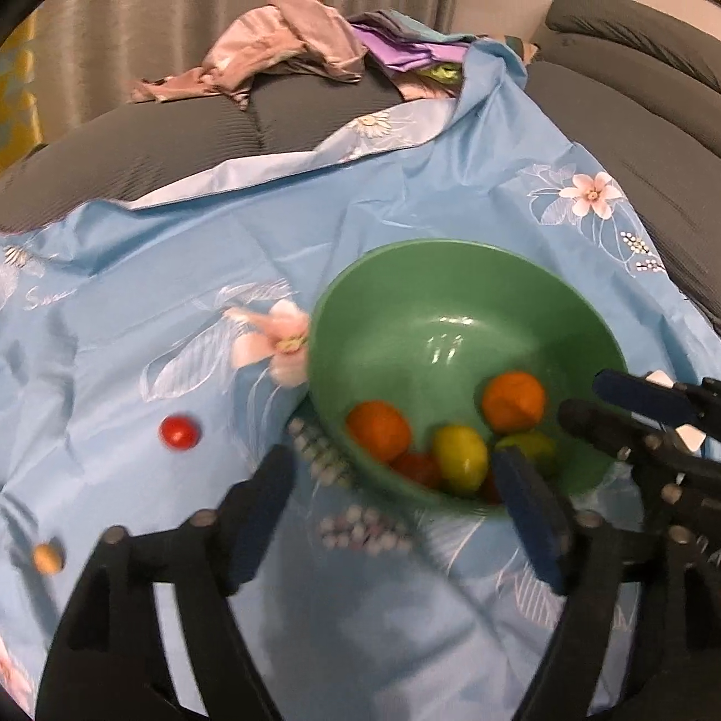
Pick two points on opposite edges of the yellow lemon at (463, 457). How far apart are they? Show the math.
Real size ~ 3.3 cm
Opposite edges: (438, 469), (487, 447)
Size in pixels = sqrt((487 - 438)**2 + (469 - 447)**2) = 54 px
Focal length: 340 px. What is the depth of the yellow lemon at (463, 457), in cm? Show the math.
Depth = focal length * real size / size in pixels = 340 * 3.3 / 54 = 20.8 cm
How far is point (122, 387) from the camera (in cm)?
19.4
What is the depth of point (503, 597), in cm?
16.4
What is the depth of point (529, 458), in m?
0.199
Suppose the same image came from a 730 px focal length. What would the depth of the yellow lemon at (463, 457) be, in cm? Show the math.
Depth = focal length * real size / size in pixels = 730 * 3.3 / 54 = 44.6 cm
